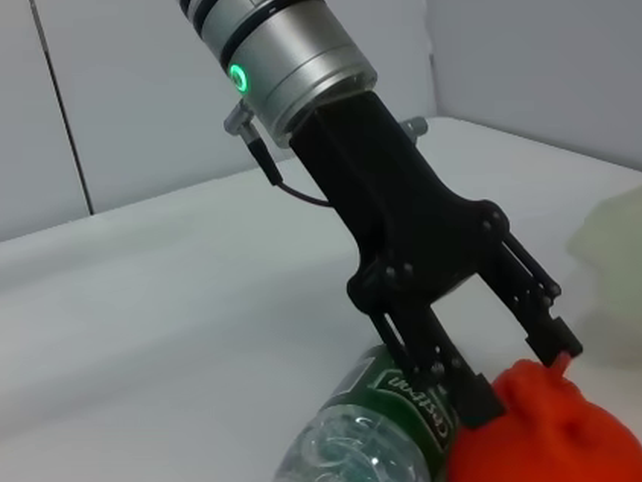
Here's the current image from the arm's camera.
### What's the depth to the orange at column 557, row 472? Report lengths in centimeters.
Close to 36.8cm.

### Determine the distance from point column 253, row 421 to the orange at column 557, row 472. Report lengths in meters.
They're about 0.203m apart.

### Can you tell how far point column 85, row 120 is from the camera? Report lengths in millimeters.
I'd estimate 908mm.

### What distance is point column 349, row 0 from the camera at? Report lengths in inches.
38.1in from the camera.

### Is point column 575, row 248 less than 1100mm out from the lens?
Yep

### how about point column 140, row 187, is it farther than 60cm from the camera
Yep

